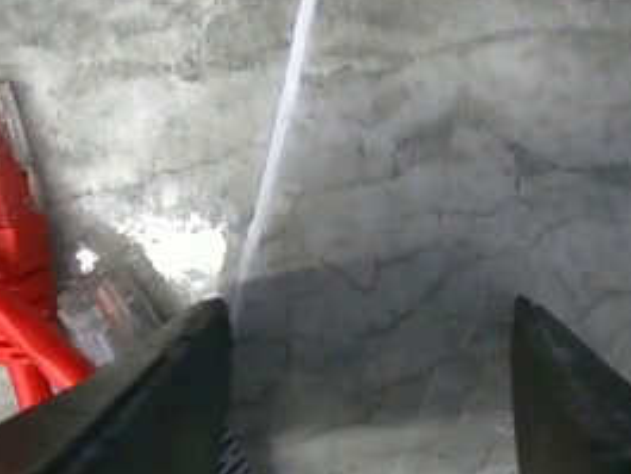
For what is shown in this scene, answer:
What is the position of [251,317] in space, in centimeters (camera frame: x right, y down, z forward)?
(-1.0, 1.3, 15.5)

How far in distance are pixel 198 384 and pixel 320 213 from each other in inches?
1.31

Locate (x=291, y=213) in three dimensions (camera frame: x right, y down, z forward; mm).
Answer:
(-4, -4, 148)

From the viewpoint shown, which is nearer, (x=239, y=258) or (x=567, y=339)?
(x=567, y=339)

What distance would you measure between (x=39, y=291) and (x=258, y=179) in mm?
39

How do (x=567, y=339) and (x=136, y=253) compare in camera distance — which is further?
(x=136, y=253)

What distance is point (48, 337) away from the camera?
148 millimetres

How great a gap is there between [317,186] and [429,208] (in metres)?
0.018

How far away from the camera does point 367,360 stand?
0.155 meters

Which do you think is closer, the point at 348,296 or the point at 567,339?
the point at 567,339

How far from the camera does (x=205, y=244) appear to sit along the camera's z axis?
0.498ft

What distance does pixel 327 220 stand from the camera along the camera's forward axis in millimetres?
148

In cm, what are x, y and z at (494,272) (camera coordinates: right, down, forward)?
(2.8, 0.6, 14.7)

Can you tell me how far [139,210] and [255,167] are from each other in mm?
20

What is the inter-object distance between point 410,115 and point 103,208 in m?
0.051

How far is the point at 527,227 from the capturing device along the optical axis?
14.3cm

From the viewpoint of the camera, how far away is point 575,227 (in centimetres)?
14.2

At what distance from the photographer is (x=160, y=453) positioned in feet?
0.373

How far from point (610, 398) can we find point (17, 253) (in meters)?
0.092

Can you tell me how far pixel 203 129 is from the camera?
146 mm

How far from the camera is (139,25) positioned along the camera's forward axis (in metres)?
0.142
